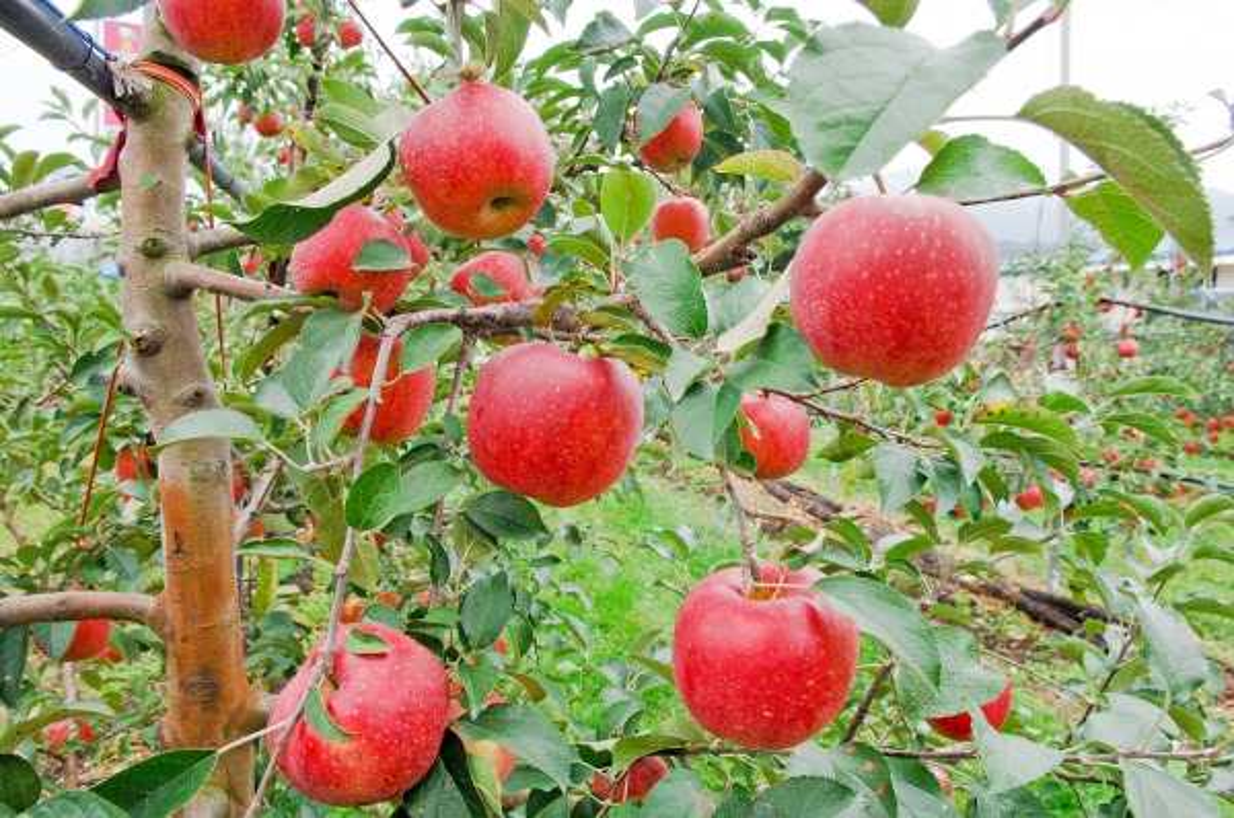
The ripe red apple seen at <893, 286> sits 45.8 centimeters from the camera.
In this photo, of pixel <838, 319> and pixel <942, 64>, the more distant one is pixel <838, 319>.
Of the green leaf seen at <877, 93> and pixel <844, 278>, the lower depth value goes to the green leaf seen at <877, 93>.
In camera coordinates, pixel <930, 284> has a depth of 45.9 centimeters.
